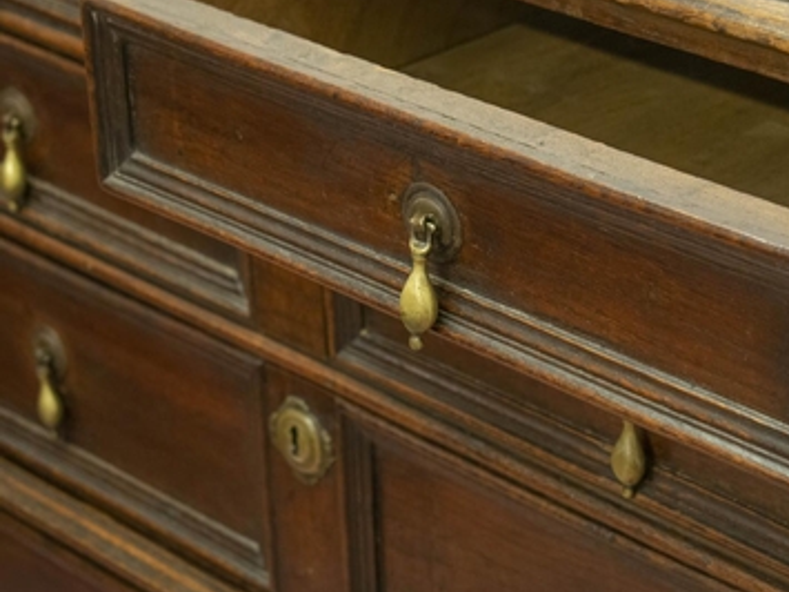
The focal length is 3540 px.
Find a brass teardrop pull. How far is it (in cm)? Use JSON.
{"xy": [418, 283], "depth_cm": 134.1}
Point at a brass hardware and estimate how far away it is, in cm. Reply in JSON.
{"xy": [423, 248], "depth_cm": 133.7}
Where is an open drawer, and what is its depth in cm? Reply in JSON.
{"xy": [585, 203], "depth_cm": 127.7}
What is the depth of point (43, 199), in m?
1.747
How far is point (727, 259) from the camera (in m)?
1.243
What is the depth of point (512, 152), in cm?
129.0
